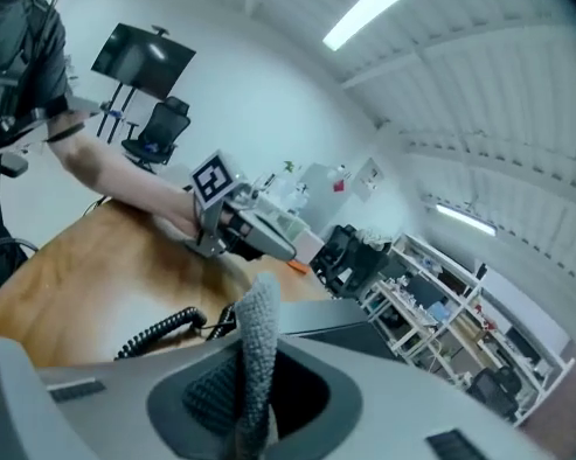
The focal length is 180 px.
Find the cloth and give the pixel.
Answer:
[258,342]

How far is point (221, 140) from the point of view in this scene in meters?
2.158

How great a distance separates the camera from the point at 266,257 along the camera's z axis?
47.0 cm

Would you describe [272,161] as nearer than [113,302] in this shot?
No

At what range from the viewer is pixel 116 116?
4.692 ft

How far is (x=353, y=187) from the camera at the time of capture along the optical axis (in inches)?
114.25

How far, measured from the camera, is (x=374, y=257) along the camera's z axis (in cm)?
173.1

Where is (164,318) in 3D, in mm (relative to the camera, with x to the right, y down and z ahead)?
(-124, 89, 139)

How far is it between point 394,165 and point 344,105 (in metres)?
1.380

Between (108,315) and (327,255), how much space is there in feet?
9.022

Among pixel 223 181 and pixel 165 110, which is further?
pixel 165 110

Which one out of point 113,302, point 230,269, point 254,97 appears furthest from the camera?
point 254,97

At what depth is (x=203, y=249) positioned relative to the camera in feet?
0.878

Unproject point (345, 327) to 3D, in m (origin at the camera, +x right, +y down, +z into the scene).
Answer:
(0.075, 0.120, 0.201)

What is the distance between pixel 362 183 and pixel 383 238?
1.550m

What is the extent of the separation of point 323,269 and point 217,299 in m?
2.320

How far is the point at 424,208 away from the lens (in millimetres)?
3525

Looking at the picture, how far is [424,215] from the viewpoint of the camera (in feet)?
11.792
